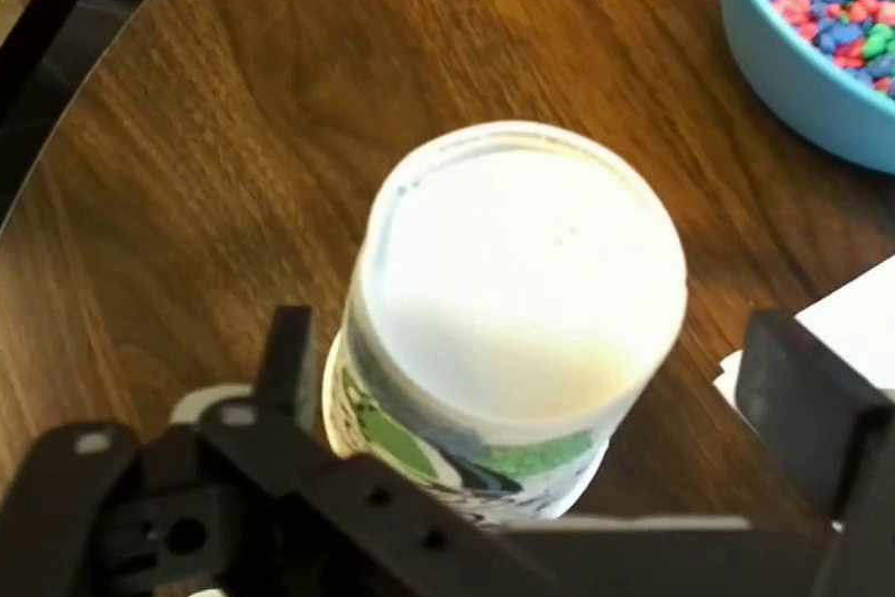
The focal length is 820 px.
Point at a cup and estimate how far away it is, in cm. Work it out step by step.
Pixel: (507, 335)
Edges: (361, 247), (645, 385)
Size in the image = √((645 - 361)² + (385 - 247)²) = 316 px
Real size ≈ 5.5 cm
Depth = focal length · real size / size in the image = 820 · 5.5 / 316 = 14.3 cm
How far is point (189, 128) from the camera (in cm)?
29.3
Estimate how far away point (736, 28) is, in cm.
26.6
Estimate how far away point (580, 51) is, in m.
0.302
